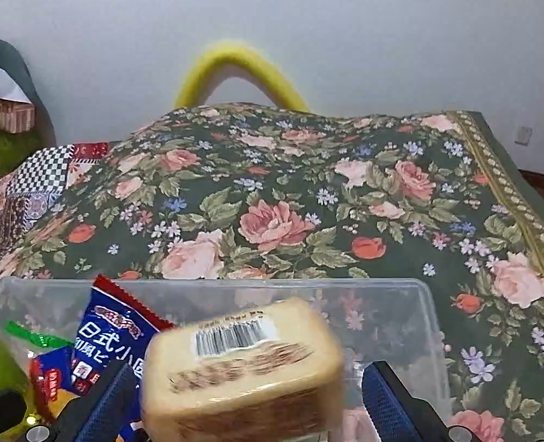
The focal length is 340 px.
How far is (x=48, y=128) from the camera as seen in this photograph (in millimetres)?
1322

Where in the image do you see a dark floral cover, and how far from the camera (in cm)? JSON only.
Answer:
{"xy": [311, 202], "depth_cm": 30.9}

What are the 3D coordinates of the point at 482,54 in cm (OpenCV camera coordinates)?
(81.2, -68.4, 100.2)

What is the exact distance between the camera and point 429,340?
11.7 centimetres

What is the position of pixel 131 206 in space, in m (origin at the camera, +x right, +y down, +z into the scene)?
(-0.134, -0.017, 0.305)

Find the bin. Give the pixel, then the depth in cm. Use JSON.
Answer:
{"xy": [431, 311], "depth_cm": 12.8}

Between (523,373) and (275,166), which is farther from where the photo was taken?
(275,166)

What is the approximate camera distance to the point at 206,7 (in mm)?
1022

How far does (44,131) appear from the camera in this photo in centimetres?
132.4

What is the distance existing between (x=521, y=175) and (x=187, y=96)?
3.901ft

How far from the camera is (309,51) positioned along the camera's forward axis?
3.662 ft

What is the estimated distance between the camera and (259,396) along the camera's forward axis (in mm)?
96

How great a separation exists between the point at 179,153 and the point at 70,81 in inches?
48.39

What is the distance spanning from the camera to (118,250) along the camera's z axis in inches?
10.60

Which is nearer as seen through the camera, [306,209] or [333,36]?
[306,209]

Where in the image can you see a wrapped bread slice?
(241, 377)

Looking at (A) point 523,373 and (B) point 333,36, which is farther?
(B) point 333,36

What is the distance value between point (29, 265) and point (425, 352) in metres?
0.33

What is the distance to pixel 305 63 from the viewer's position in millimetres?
1147

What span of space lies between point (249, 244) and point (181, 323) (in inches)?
4.24
